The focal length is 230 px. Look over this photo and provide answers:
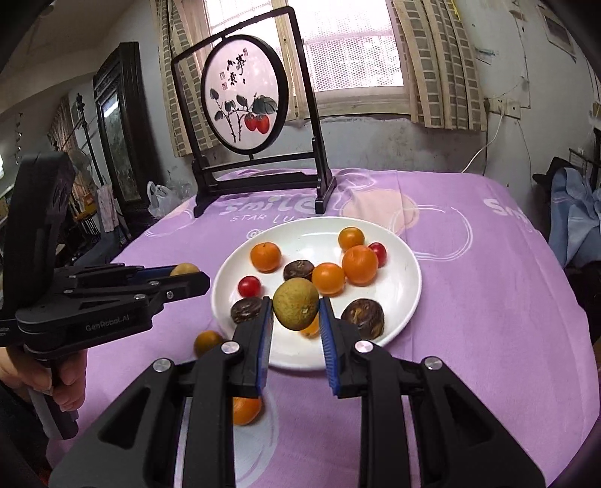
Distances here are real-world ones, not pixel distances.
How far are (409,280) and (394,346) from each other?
0.266ft

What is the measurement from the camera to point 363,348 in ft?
0.25

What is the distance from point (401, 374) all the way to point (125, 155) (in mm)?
1846

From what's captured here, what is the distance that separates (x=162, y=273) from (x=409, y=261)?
0.27 m

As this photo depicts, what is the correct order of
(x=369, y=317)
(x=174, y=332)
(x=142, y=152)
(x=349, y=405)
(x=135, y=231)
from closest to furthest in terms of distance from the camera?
(x=349, y=405) → (x=369, y=317) → (x=174, y=332) → (x=142, y=152) → (x=135, y=231)

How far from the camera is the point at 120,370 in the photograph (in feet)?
0.69

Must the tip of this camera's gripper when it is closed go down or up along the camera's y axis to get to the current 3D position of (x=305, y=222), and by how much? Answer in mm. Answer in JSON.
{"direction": "up", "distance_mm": 74}

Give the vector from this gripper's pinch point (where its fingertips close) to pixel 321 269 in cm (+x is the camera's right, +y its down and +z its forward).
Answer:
(2.6, -0.9, 13.4)

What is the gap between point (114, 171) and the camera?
135.6 cm

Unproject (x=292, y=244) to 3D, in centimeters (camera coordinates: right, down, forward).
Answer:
(-0.8, -0.1, 36.2)

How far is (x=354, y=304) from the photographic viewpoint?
22.3cm

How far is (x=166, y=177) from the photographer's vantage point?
1480 mm

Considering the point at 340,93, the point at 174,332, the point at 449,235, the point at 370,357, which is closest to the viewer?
the point at 370,357

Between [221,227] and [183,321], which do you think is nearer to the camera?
[183,321]

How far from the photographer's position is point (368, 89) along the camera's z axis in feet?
2.78

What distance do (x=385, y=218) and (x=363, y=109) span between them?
2.491ft

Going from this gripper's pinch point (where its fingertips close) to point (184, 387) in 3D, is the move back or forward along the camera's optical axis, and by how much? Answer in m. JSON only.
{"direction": "back", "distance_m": 0.067}

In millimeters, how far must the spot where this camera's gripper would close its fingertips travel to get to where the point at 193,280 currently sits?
81

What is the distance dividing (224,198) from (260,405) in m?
0.56

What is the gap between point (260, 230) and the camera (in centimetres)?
42.8

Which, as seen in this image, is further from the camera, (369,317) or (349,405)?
(369,317)

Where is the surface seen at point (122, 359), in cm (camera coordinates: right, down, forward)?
(-24.8, 16.0, 22.5)

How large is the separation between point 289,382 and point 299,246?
0.21 m

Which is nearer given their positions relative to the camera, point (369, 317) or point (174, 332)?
point (369, 317)

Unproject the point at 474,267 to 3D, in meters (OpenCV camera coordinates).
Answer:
(0.234, 0.029, 0.241)

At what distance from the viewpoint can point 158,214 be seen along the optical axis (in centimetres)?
110.2

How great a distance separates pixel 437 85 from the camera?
21.57 inches
